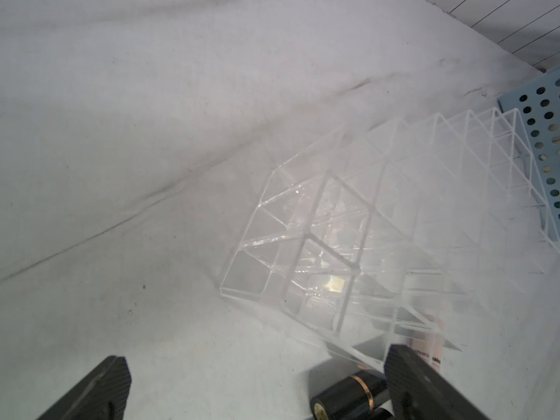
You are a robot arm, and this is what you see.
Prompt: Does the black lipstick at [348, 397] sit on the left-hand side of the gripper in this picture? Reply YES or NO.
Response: NO.

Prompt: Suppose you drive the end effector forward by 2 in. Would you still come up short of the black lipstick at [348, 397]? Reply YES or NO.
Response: NO.

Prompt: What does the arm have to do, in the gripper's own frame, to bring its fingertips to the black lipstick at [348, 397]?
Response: 2.4 in to the right, 2.8 in down and 1.2 in forward.

